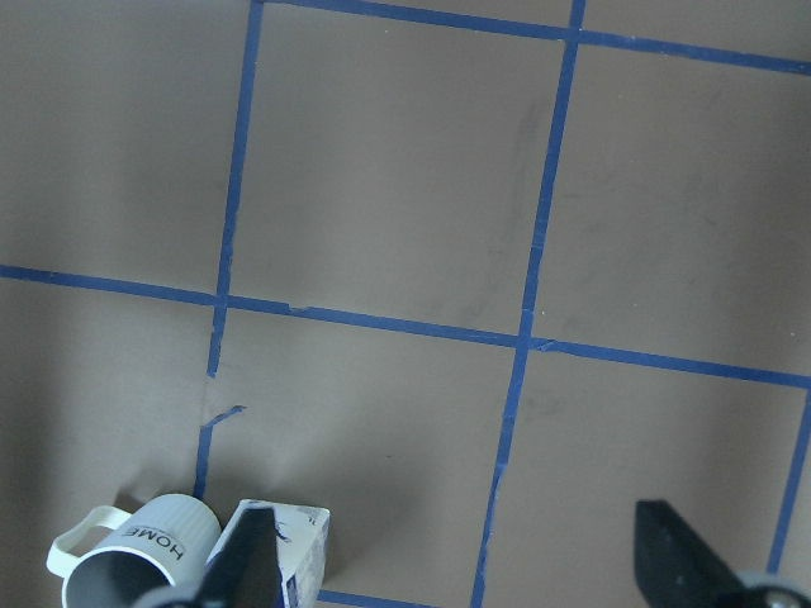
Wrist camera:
To point right at the cup located at [159, 545], I need to shift 19 cm to the left and 14 cm down.
By my estimate, the cup located at [159, 545] is 41 cm from the camera.
